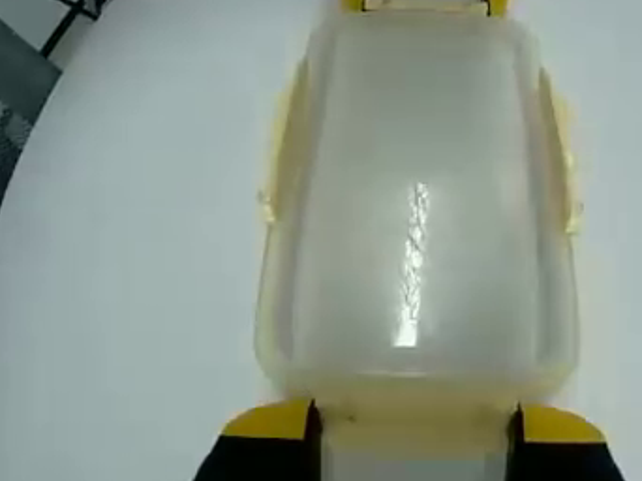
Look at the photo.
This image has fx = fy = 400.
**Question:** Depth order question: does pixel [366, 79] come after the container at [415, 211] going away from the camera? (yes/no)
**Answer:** Yes

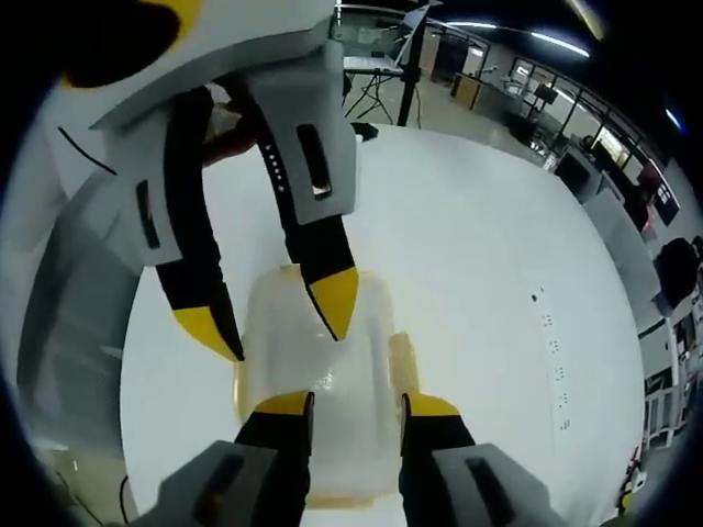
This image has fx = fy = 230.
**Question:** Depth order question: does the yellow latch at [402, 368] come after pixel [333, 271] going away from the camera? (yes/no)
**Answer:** Yes

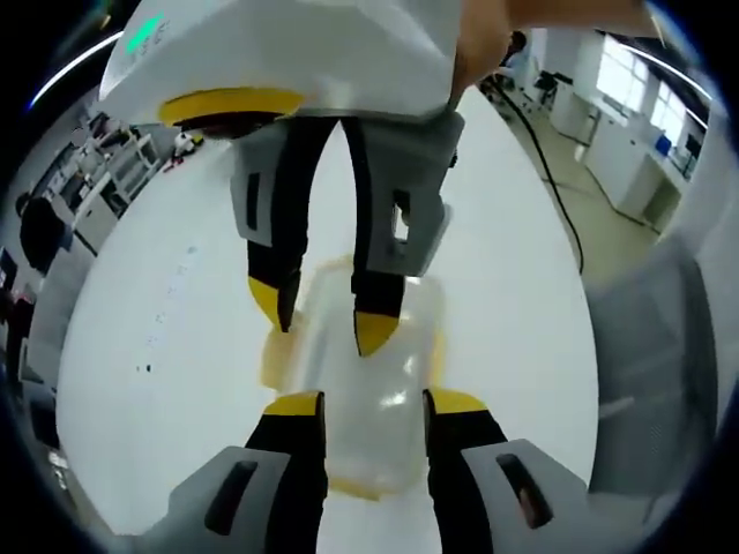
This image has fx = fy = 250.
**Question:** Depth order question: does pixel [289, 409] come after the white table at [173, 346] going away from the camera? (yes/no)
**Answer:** No

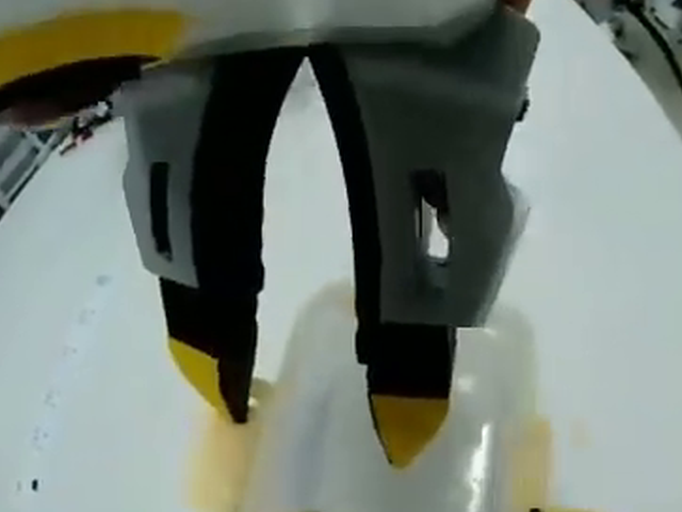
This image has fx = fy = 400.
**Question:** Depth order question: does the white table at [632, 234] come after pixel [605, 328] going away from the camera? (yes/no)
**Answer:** Yes

